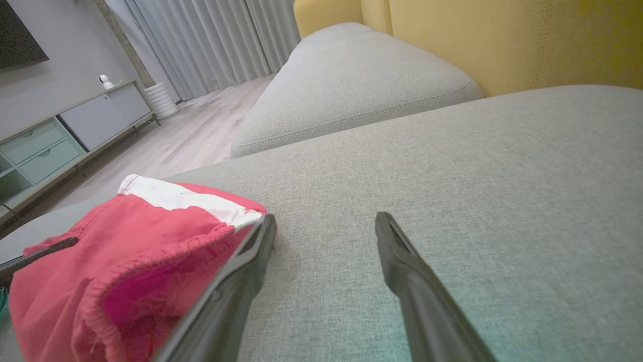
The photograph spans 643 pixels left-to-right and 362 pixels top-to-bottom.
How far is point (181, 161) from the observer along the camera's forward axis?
5.174 ft

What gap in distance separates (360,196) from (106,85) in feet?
10.373

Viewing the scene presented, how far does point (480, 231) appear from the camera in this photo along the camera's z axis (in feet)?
0.491

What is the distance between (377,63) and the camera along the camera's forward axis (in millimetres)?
626

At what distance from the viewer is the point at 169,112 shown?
290.3cm

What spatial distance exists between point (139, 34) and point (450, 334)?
4399 millimetres

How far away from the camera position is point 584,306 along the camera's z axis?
10.7 centimetres

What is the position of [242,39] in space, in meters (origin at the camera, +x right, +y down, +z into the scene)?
(-1.019, -2.073, 3.130)

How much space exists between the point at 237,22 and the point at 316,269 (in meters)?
3.792

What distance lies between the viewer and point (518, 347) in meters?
0.103

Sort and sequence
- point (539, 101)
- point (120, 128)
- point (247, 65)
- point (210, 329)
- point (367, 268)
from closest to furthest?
point (210, 329) < point (367, 268) < point (539, 101) < point (120, 128) < point (247, 65)

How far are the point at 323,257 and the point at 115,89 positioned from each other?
2.986 metres

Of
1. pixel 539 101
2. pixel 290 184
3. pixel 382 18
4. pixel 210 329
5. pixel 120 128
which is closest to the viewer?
pixel 210 329

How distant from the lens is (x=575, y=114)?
229mm

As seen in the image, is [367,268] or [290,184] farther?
[290,184]

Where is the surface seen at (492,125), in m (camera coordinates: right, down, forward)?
(0.170, -0.076, 0.243)

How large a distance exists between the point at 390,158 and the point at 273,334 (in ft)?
0.586

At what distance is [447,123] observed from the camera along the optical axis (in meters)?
0.273

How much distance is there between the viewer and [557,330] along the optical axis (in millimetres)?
103

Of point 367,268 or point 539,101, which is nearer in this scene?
point 367,268

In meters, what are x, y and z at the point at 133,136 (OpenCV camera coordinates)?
(-2.012, -0.696, 2.600)

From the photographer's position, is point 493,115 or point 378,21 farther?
point 378,21

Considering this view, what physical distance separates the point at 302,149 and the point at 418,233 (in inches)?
8.01
